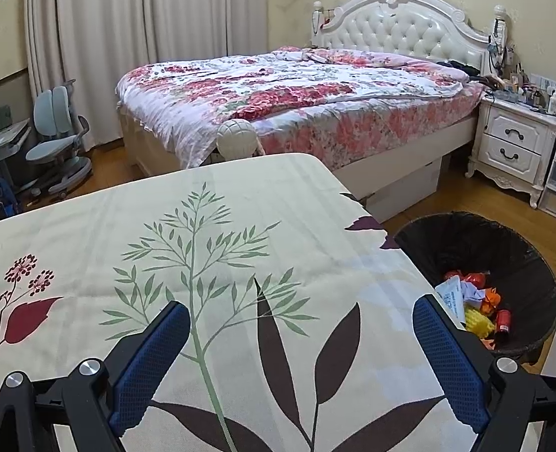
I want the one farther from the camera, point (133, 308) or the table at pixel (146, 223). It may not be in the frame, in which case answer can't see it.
table at pixel (146, 223)
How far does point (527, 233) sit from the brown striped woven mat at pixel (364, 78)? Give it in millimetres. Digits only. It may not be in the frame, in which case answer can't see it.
can't see it
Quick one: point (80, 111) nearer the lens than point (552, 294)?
no
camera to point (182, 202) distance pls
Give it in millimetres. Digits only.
393
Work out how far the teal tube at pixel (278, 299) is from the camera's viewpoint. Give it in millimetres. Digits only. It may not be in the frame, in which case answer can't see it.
can't see it
